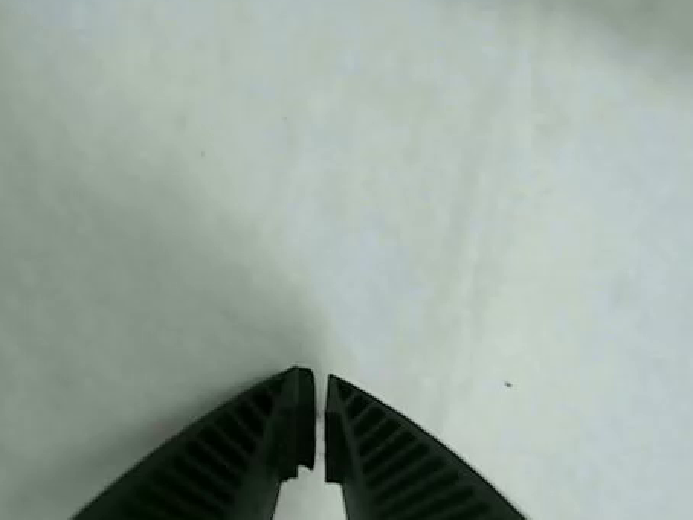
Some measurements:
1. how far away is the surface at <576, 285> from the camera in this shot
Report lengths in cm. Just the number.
13.2
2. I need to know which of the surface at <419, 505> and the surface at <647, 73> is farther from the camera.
surface at <647, 73>
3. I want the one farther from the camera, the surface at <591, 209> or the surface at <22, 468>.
surface at <591, 209>
